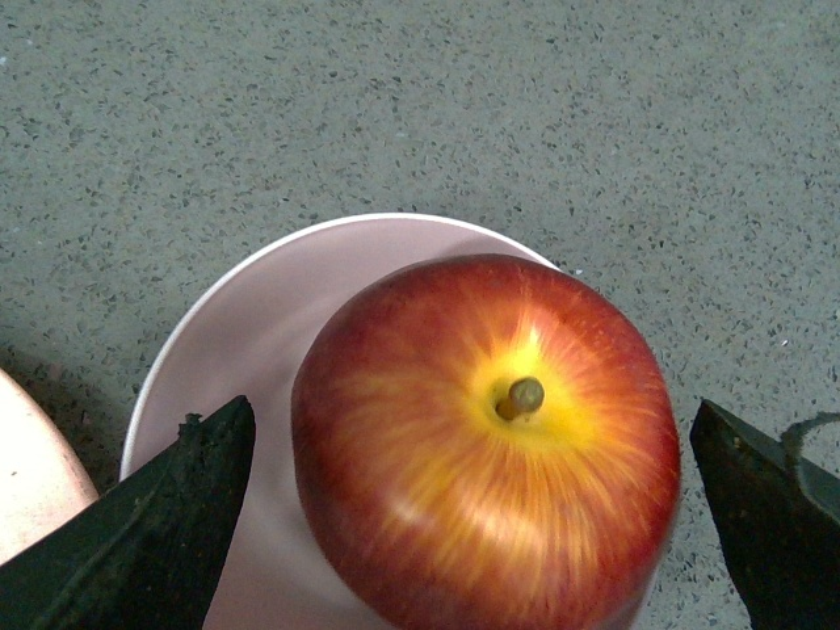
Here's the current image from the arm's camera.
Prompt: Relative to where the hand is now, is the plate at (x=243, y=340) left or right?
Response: Easy: left.

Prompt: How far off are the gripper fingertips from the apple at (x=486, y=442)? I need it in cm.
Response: Estimated at 2.0 cm.

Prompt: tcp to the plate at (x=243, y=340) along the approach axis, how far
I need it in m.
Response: 0.031 m ahead.

